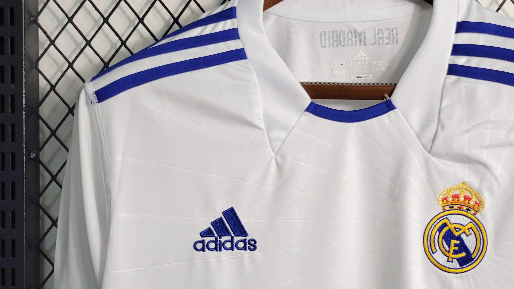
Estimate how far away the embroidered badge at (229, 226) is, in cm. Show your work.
Edges: (193, 242), (257, 242)
Actual size ≈ 5.6 cm
Apparent size = 257 - 193 = 64 px
Focal length ≈ 730 px
Distance = focal length × actual size / apparent size = 730 × 5.6 / 64 = 63.9 cm
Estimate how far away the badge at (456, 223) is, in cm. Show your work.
Edges: (456, 184), (456, 273)
Actual size ≈ 7.9 cm
Apparent size = 273 - 184 = 89 px
Distance = focal length × actual size / apparent size = 730 × 7.9 / 89 = 64.8 cm
